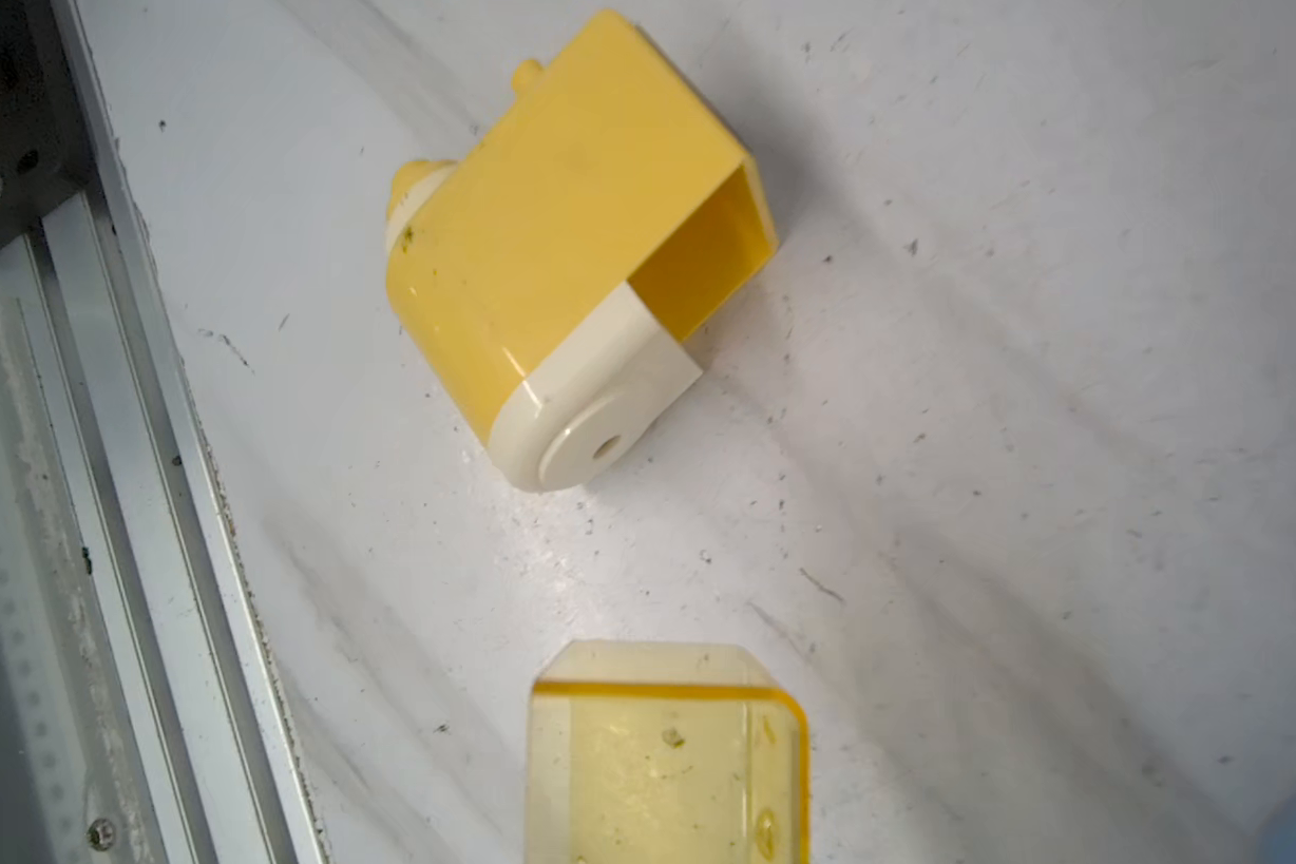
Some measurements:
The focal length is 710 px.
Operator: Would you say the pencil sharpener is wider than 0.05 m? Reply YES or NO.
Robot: YES
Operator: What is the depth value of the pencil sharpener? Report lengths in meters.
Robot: Estimated at 0.150 m.
